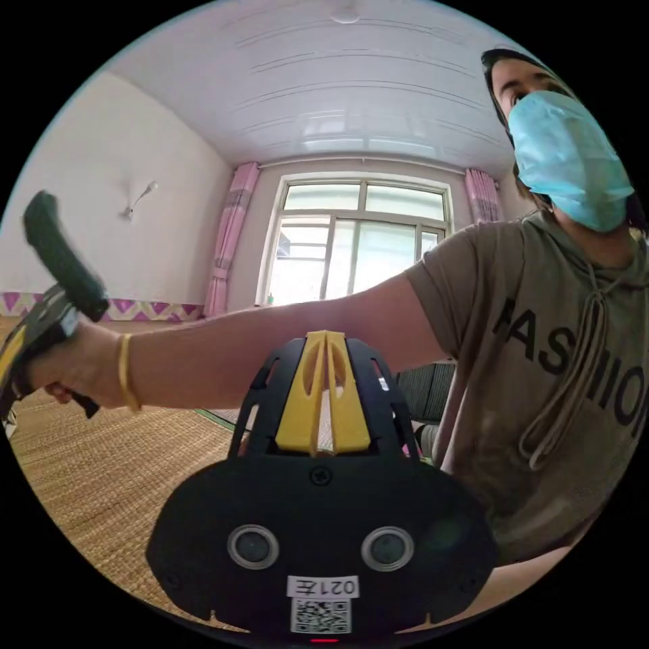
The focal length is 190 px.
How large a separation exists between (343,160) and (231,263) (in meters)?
2.191

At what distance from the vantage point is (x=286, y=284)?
251.4 cm

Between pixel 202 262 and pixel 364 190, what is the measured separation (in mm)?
2493

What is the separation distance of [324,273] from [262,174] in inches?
76.89

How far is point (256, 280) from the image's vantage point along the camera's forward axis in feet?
7.933

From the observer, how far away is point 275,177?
7.408 ft

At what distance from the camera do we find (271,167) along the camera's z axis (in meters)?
2.249

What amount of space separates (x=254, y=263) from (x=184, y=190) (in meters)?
1.425

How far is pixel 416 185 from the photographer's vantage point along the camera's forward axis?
79.34 inches

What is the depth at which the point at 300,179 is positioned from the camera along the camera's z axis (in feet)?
7.559

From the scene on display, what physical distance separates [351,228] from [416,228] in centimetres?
86.9

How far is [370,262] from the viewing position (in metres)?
2.296

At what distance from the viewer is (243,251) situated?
2.425m

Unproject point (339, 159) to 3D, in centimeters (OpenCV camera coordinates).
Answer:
(19.5, -243.0, 206.3)

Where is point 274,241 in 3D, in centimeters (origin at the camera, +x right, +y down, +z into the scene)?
(-73.3, -126.3, 247.6)

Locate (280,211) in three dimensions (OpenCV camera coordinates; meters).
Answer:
(-0.654, -1.716, 2.420)

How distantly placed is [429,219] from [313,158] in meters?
1.822

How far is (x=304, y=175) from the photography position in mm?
2214
